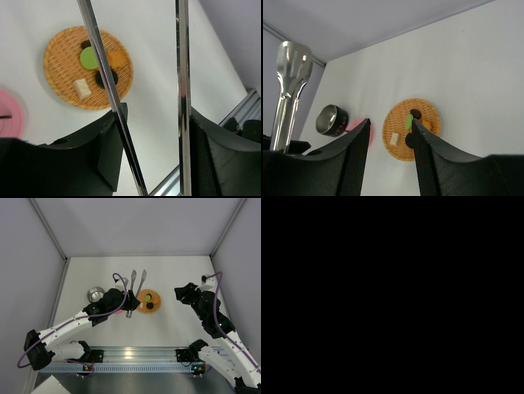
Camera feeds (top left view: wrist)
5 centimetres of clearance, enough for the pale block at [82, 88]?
yes
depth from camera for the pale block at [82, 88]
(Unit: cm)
34.0 centimetres
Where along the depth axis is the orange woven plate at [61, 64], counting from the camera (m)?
0.346 metres
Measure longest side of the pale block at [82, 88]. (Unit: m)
0.037 metres
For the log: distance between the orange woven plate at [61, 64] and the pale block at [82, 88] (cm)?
6.2 centimetres
